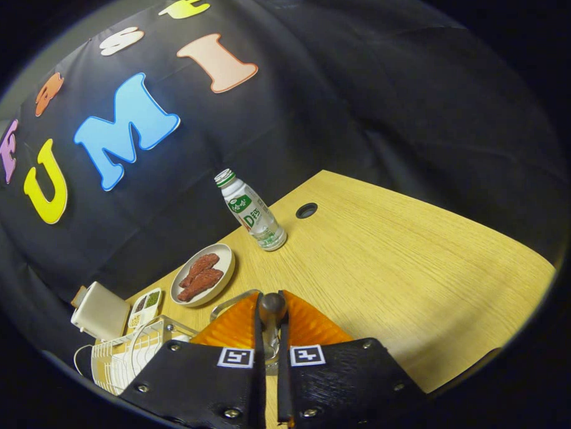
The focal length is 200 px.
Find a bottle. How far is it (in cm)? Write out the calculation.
Location: (252, 211)
Endpoints: (237, 220), (262, 200)
Span in pixels = √((262 - 237)² + (220 - 200)²) = 32 px
True span ≈ 5.7 cm
Distance = focal length × true span / span in pixels = 200 × 5.7 / 32 = 35.6 cm
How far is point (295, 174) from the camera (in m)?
0.611
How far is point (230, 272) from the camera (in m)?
0.374
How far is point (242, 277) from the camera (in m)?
0.369
